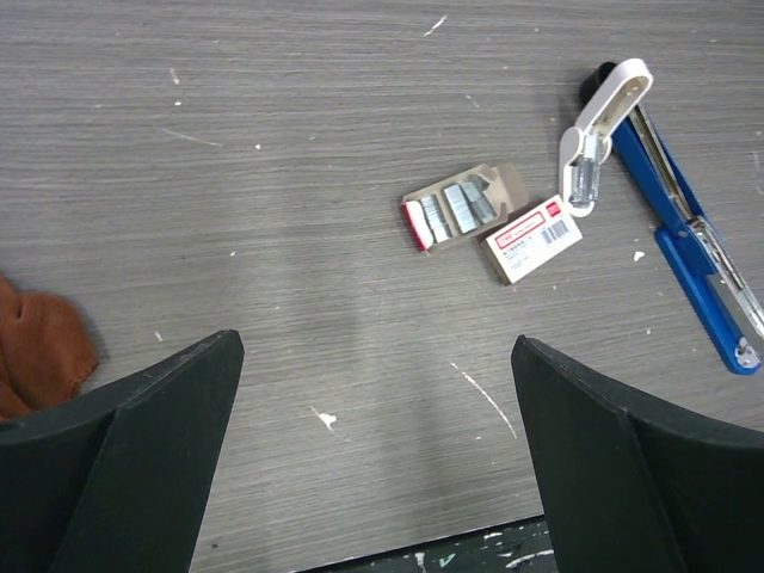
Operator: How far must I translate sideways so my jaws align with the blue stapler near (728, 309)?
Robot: right: 28.5 centimeters
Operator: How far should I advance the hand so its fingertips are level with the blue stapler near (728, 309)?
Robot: 14.7 centimeters
